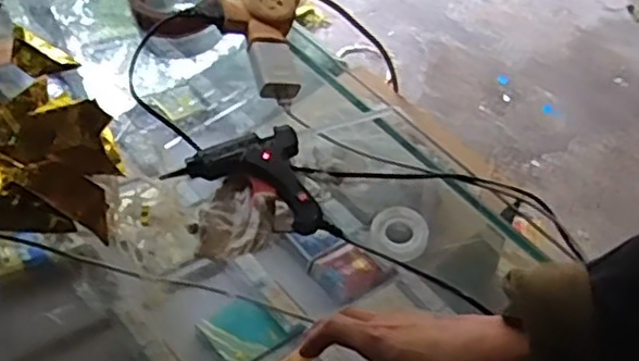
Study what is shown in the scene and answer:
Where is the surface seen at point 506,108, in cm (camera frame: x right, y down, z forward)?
(45.0, -17.3, 169.7)

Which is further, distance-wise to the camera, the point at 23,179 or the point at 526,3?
the point at 526,3

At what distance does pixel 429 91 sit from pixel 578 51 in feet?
1.358

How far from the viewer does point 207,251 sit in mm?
592

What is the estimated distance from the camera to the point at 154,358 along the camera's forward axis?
0.644 metres

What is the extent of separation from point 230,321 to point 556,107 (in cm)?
123.7

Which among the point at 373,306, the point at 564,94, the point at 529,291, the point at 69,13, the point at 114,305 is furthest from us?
the point at 564,94

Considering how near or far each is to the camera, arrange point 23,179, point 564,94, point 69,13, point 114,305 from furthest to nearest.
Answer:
point 564,94
point 69,13
point 114,305
point 23,179

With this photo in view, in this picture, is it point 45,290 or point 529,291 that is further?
point 45,290

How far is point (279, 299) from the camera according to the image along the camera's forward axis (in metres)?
0.716

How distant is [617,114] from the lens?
1680 millimetres

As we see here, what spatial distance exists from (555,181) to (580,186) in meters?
0.055

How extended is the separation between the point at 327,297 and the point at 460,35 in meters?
1.227

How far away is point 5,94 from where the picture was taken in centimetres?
90.5

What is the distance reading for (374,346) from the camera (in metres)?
0.453

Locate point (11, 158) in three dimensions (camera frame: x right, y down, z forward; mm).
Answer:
(-266, -19, 615)

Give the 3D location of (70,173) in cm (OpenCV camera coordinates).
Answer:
(-21.1, -0.6, 60.3)

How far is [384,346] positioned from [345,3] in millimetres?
1580

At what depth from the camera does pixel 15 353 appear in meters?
0.636

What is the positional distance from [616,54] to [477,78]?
1.233 feet

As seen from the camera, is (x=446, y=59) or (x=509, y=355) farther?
(x=446, y=59)

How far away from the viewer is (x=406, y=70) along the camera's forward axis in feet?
5.721

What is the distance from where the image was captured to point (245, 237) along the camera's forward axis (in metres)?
0.600
